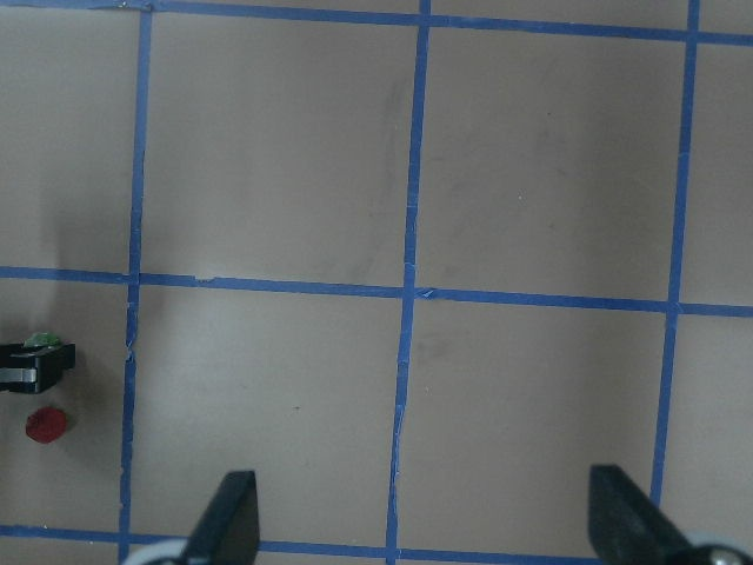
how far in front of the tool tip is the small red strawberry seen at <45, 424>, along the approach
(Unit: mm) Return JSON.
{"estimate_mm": 298}
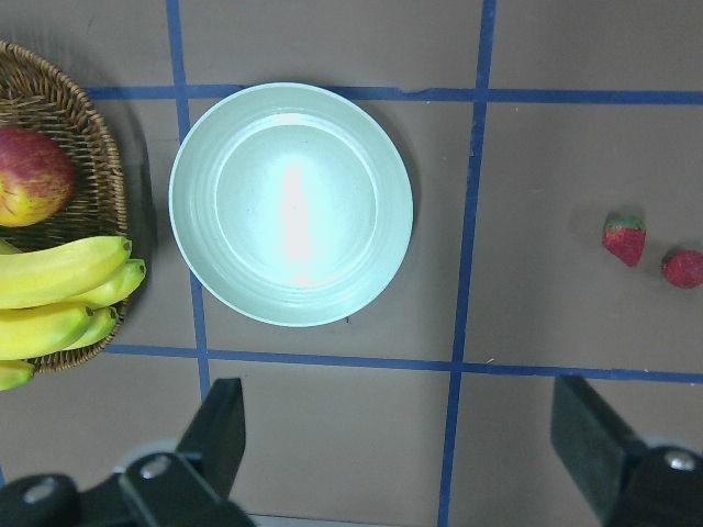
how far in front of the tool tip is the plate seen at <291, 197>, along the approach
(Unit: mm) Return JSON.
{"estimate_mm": 279}
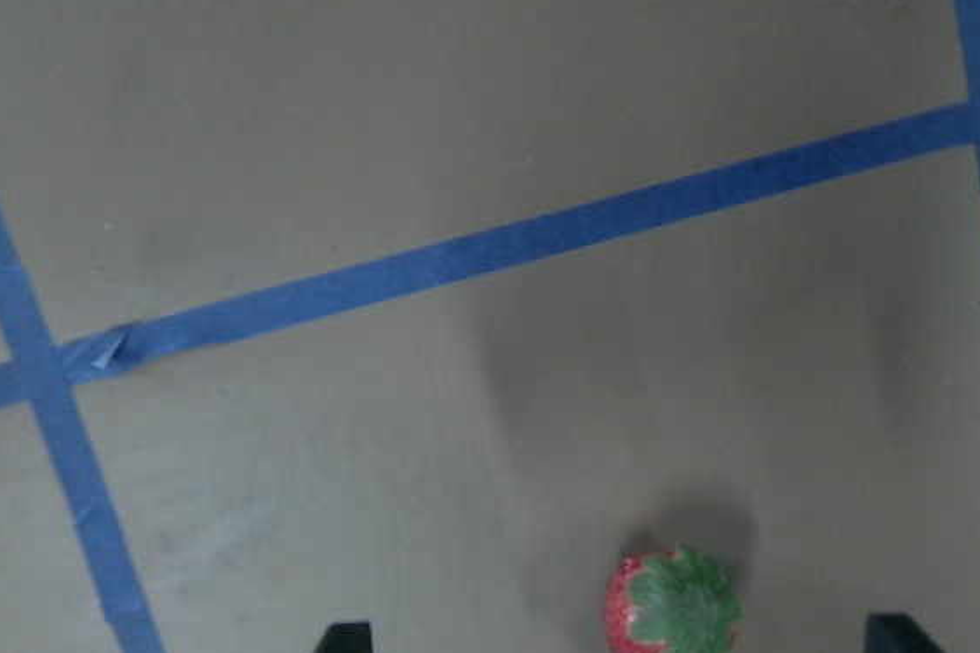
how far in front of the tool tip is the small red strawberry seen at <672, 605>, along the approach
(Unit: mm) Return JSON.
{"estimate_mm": 23}
